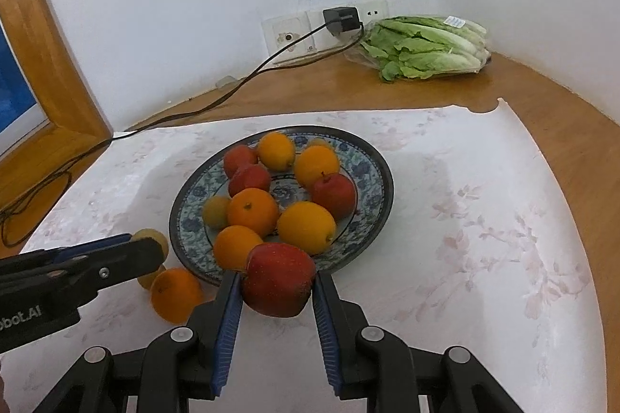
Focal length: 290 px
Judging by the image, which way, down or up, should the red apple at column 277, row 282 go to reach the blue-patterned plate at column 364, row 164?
up
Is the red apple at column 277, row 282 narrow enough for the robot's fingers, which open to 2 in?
yes
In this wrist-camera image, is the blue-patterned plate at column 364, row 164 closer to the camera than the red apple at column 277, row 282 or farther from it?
farther
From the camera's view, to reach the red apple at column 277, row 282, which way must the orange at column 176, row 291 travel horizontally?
right
